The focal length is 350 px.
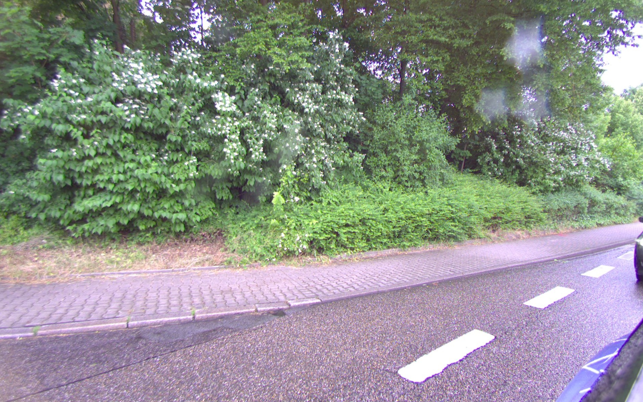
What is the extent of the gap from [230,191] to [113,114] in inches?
96.0

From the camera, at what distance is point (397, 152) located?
9.07m

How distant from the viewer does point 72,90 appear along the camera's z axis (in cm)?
539

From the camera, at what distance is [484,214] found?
9693mm

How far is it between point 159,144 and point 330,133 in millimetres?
3619

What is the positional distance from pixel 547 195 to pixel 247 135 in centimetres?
1145

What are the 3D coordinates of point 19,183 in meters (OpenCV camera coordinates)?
(-5.10, -0.28, 5.77)

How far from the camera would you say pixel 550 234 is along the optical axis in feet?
37.1

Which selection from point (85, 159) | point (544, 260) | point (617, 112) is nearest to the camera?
point (85, 159)

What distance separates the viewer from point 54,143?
18.3 ft

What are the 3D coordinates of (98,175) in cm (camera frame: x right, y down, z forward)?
(-372, -41, 572)

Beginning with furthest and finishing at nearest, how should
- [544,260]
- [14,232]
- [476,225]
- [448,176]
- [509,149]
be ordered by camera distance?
[509,149] → [448,176] → [476,225] → [544,260] → [14,232]

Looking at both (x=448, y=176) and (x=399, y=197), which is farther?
(x=448, y=176)

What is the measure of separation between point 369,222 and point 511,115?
30.2 feet

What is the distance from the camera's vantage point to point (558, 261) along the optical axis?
25.8 ft

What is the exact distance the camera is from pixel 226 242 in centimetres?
664

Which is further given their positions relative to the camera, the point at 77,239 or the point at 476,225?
the point at 476,225

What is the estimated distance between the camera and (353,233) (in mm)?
7504

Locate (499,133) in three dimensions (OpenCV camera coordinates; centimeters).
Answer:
(669, -244, 1308)

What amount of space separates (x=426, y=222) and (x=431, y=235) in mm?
708

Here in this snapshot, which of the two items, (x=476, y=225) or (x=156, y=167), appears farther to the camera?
(x=476, y=225)

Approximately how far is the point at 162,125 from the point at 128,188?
46.8 inches

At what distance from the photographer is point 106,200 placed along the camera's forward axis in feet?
19.3
